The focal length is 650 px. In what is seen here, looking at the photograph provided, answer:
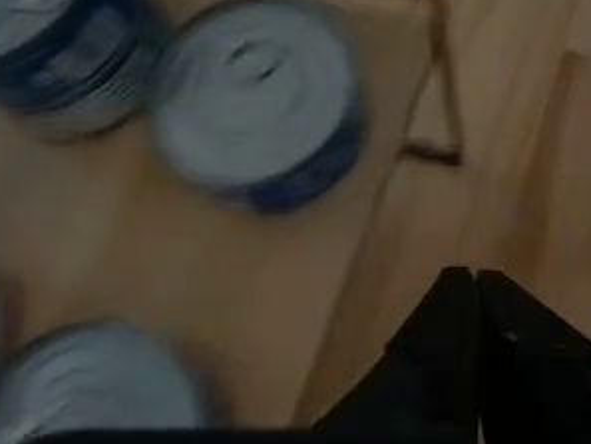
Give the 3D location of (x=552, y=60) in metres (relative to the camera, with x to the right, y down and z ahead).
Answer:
(0.173, -0.110, 0.411)

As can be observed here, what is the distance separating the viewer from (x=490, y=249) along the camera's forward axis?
1.254 ft

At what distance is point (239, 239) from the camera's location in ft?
0.89

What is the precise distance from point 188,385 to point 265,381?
35 millimetres

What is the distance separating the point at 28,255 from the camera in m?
0.30

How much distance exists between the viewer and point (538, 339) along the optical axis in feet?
0.25

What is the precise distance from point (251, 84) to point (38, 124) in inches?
3.85

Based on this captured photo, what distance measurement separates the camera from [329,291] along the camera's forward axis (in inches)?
9.88

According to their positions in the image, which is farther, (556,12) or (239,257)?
(556,12)

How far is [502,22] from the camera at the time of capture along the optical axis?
434 mm

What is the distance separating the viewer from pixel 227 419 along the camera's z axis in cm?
24.5

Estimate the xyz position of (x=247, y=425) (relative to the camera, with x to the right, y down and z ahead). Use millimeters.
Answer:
(-16, 73, 244)

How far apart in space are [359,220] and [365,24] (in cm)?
9.4

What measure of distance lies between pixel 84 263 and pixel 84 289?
0.037 feet

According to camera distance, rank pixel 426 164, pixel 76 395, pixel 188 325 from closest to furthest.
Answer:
1. pixel 76 395
2. pixel 188 325
3. pixel 426 164

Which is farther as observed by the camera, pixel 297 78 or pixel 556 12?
pixel 556 12

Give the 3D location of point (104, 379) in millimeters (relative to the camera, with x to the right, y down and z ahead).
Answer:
(-61, 52, 232)

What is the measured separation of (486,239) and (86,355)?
24.0 cm

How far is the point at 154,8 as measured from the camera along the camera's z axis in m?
0.28

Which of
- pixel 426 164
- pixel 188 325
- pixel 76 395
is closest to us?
pixel 76 395

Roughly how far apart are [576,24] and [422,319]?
404 millimetres

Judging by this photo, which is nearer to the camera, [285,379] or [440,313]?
[440,313]

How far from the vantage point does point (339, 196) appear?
0.26 meters
